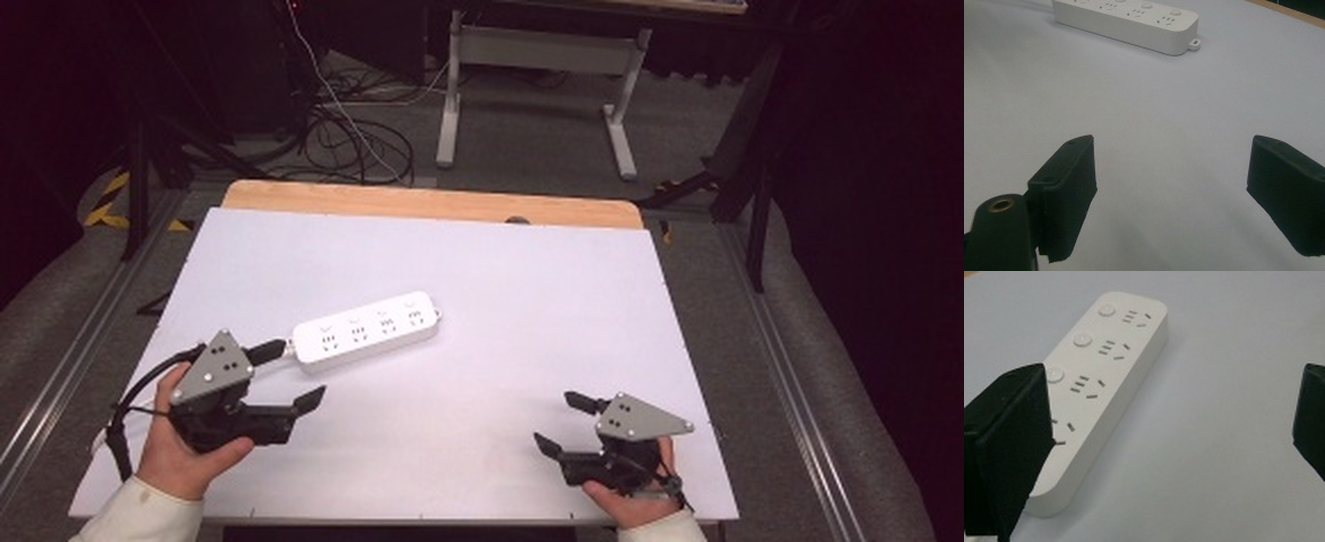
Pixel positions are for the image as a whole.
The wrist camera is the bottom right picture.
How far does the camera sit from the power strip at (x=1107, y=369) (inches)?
approx. 10.4in

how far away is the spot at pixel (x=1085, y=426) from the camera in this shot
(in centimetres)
approx. 23.2cm

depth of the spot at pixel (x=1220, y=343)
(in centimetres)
approx. 32.1cm

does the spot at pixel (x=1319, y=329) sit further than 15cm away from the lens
yes

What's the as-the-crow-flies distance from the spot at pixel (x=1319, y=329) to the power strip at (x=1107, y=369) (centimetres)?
approx. 21.3cm

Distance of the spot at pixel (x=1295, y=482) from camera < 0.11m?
no

